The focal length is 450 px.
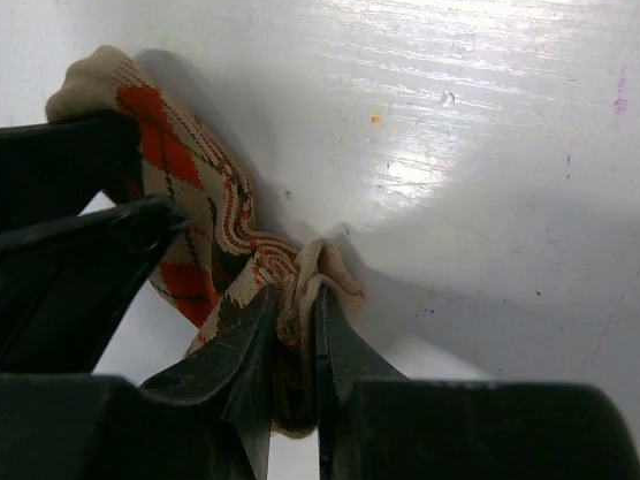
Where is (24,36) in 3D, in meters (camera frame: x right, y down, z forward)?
(-0.145, -0.100, 0.219)

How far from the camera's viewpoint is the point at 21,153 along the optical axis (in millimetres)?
161

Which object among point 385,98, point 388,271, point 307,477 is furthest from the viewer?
point 307,477

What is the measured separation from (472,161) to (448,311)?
46mm

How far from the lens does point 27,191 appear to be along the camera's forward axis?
168 millimetres

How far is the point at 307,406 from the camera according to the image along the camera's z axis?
13.3 centimetres

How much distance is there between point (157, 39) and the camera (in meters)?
0.167

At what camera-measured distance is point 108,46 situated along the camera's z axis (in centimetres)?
16.7

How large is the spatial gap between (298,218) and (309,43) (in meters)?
0.056

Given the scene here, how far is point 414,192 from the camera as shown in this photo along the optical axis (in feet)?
0.424

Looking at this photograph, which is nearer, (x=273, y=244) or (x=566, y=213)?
(x=566, y=213)

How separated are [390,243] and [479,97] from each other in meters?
0.050

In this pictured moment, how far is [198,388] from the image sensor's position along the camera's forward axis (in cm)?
6.9

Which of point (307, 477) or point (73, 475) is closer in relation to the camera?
point (73, 475)

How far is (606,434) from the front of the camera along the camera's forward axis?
3.1 centimetres

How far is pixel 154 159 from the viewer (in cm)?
18.0

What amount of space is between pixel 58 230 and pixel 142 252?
2.3 cm

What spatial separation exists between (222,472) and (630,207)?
0.099 metres

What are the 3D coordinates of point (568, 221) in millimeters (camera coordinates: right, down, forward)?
(60, -4, 109)

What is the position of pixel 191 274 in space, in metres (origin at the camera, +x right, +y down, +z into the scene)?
(-0.055, 0.015, 0.191)

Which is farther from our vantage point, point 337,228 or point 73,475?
point 337,228

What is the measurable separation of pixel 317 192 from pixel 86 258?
7.2 cm

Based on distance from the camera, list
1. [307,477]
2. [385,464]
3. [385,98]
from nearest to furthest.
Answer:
[385,464]
[385,98]
[307,477]
